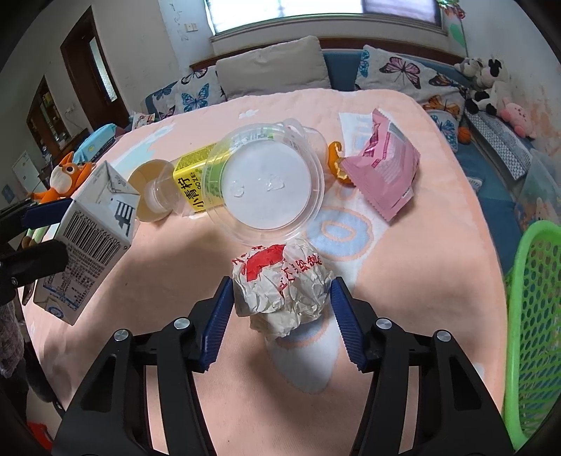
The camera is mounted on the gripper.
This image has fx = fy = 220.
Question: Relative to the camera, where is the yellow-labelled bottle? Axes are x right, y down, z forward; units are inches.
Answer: (-3.2, -1.6, 7.2)

